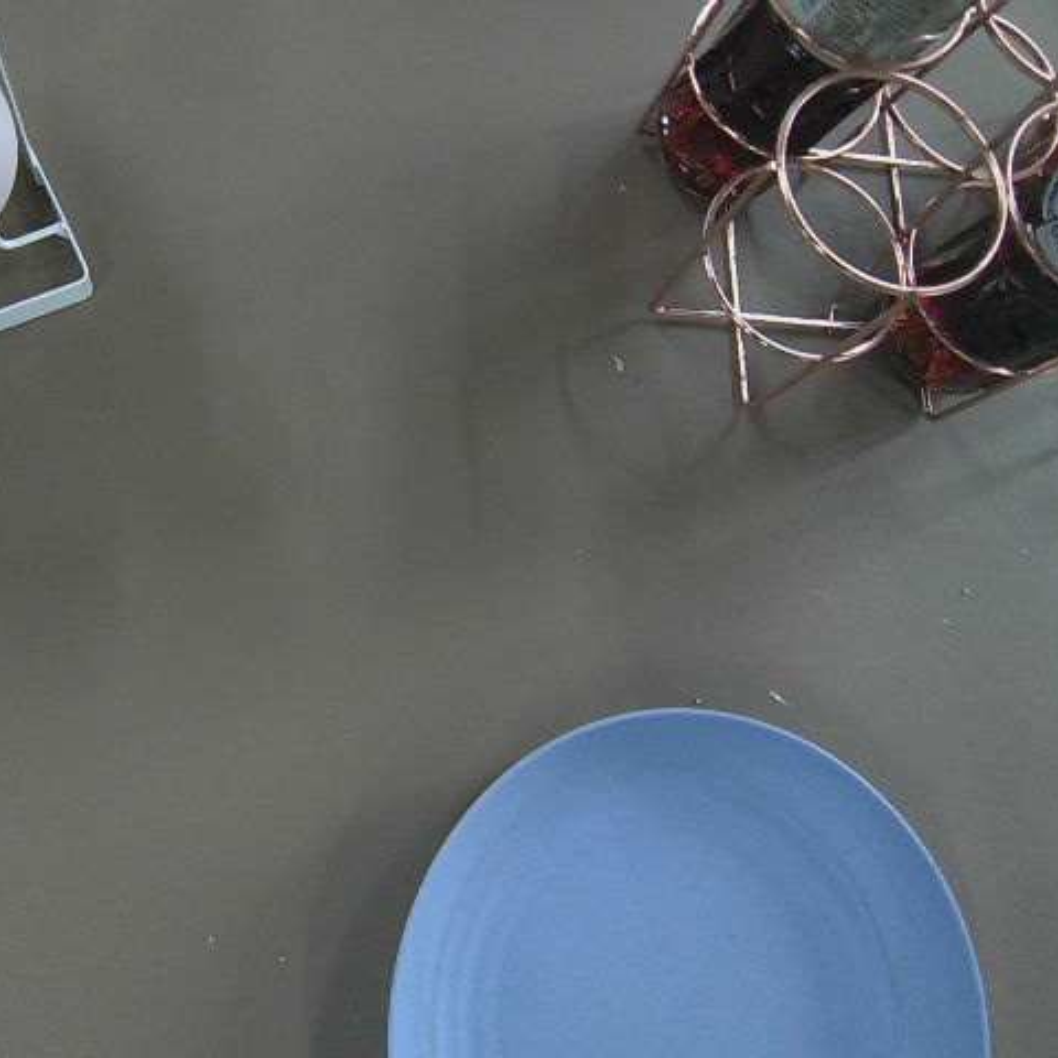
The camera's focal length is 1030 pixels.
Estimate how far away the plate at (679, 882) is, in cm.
39.1
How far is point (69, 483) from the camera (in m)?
0.41
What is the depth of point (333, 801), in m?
0.39
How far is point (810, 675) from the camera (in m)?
0.43
